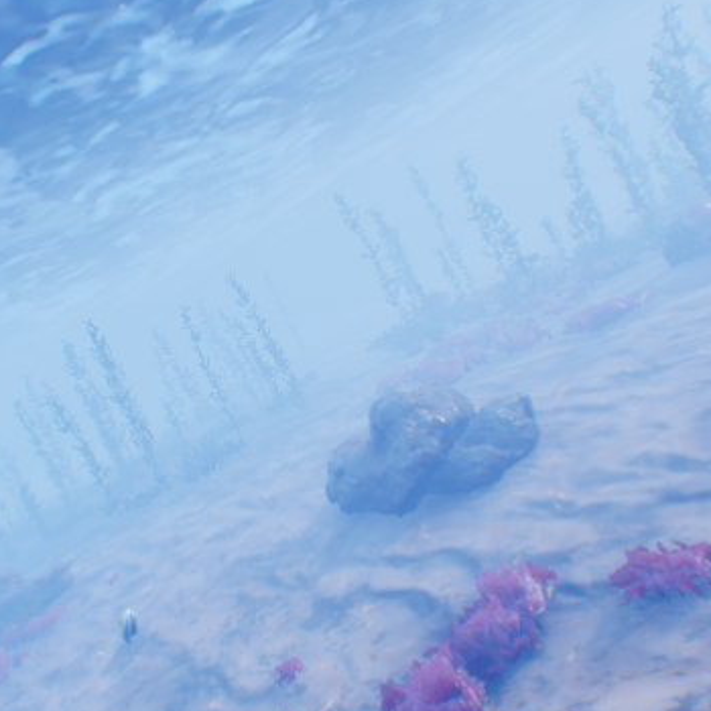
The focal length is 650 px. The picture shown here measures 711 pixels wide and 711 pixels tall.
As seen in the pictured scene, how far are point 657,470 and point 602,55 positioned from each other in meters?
78.7

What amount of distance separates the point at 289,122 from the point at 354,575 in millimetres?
24329

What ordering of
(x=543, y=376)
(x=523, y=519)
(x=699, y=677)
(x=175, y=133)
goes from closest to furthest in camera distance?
(x=699, y=677), (x=523, y=519), (x=543, y=376), (x=175, y=133)

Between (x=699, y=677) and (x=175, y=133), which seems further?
(x=175, y=133)

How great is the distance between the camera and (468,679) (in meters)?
8.52

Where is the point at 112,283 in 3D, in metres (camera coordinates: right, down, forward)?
(-21.24, -6.30, 53.75)

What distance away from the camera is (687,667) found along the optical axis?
662 cm

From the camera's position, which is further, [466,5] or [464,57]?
[464,57]

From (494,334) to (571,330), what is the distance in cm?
475

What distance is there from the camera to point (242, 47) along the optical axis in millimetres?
19180

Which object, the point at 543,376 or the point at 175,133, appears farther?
the point at 175,133

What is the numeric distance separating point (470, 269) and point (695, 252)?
3281 cm

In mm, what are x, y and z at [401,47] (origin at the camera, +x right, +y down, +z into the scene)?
(1786, -13484, 28852)

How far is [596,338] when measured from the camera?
69.5 ft

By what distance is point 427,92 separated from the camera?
141 feet

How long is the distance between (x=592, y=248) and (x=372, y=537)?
2210cm

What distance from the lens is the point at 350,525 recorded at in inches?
614

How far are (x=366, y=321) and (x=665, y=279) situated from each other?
32902mm

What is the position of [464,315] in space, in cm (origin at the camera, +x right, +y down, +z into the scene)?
(545, -214, 3578)

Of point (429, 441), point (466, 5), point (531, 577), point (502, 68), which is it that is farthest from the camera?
point (502, 68)

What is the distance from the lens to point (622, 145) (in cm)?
3456

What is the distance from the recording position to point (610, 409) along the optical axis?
15.5 metres

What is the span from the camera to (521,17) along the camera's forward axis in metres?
35.7
